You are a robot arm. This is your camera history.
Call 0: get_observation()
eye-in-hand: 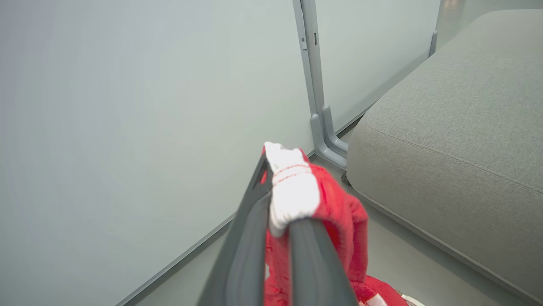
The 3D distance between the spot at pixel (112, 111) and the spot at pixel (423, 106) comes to sixty-seven centimetres.
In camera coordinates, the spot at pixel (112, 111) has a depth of thirty-nine centimetres.
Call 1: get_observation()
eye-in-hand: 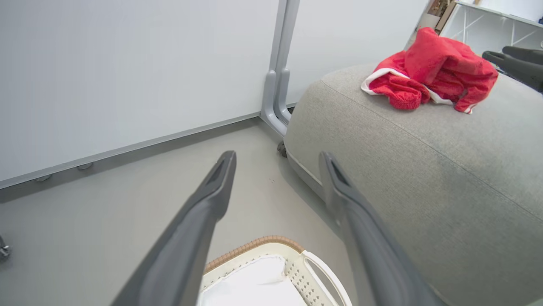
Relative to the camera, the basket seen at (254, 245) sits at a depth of thirty-five centimetres.
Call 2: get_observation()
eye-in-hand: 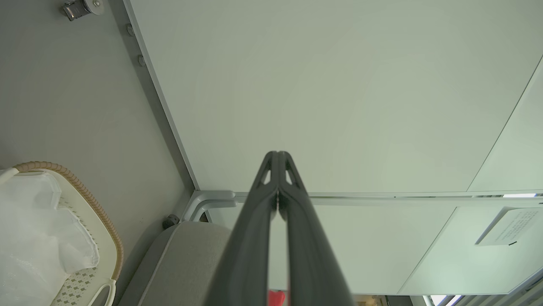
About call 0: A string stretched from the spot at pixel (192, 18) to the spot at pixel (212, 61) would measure nine centimetres.
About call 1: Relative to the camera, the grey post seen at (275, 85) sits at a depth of seventy-five centimetres.
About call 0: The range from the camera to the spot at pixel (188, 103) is forty-eight centimetres.
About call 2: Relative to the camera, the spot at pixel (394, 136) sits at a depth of sixty-nine centimetres.
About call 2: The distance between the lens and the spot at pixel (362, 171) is seventy-nine centimetres.
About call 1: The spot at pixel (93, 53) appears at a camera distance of thirty-eight centimetres.
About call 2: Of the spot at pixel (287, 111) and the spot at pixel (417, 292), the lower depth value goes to the spot at pixel (287, 111).
